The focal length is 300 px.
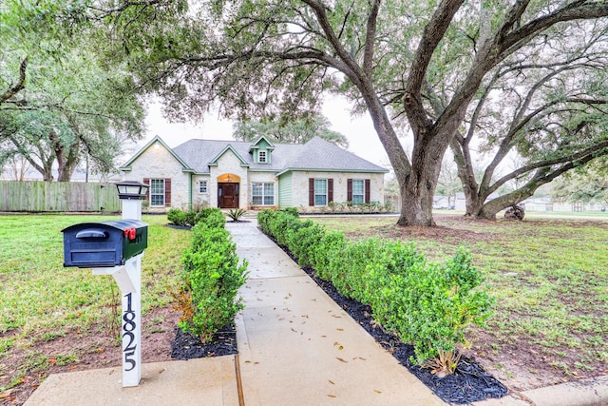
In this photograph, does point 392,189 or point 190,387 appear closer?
point 190,387

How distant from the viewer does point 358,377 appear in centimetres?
211

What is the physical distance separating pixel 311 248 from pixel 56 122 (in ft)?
56.4

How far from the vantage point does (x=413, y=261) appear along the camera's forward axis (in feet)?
8.73

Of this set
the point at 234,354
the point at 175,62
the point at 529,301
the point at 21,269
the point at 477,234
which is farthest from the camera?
the point at 477,234

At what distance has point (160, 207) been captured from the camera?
1795 centimetres

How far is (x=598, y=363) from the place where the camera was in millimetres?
2268

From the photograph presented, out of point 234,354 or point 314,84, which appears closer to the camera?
point 234,354

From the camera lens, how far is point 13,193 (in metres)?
15.7

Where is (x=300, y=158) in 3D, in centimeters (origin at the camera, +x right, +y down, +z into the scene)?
(-22, -293, 1939)

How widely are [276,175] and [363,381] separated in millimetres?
18658

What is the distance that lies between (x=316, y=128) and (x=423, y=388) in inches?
1265

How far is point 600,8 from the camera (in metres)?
5.65

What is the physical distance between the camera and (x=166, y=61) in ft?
24.8

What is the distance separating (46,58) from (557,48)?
52.6 feet

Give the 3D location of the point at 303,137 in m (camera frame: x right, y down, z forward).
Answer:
(-0.05, -7.47, 33.66)

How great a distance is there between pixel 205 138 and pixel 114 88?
15.3 m

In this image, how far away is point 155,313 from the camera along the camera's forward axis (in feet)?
11.0

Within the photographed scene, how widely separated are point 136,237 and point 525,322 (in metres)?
3.64

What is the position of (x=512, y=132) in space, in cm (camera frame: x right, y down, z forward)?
(979, -330, 1387)

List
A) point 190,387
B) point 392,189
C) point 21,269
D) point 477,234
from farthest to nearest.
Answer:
1. point 392,189
2. point 477,234
3. point 21,269
4. point 190,387

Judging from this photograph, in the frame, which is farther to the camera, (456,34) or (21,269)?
(456,34)

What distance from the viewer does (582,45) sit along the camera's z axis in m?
10.9
